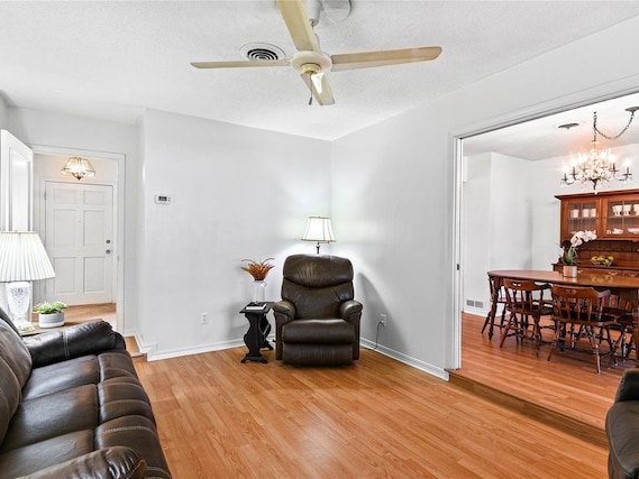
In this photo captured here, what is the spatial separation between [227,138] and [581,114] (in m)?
3.90

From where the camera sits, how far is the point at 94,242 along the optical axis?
639 cm

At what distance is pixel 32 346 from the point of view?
7.53 ft

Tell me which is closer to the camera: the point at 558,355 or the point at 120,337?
the point at 120,337

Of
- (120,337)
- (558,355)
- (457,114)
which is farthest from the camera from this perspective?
(558,355)

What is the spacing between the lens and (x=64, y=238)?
616 cm

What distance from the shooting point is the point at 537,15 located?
2.11 m

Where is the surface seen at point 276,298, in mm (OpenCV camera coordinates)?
(-523, 735, 4646)

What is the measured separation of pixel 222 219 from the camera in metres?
4.28

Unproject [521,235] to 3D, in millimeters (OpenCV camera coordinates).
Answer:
(3458, -77, 6308)

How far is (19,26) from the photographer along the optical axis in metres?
2.34

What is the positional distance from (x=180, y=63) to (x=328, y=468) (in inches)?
114

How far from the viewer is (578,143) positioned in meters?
5.10

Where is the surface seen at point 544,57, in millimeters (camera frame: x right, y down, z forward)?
(1560, -1263, 2557)

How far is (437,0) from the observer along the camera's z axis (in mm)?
2004

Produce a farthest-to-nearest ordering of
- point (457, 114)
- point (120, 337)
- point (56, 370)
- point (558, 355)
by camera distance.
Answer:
point (558, 355) → point (457, 114) → point (120, 337) → point (56, 370)

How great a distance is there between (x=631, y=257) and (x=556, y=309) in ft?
8.52

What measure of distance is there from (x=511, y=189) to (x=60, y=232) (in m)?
7.39

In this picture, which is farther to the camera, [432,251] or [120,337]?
[432,251]

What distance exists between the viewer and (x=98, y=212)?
6.41m

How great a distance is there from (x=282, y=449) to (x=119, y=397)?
3.33ft

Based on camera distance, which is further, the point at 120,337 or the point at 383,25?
the point at 120,337

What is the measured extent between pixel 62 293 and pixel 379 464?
19.8 ft
